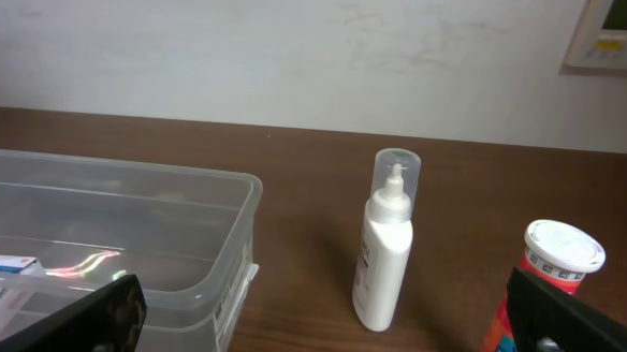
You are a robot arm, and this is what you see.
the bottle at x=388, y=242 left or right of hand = right
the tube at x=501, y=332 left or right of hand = right
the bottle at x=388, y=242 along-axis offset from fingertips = 12 centimetres
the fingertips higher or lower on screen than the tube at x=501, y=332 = higher
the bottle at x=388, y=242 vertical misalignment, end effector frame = down 7 centimetres
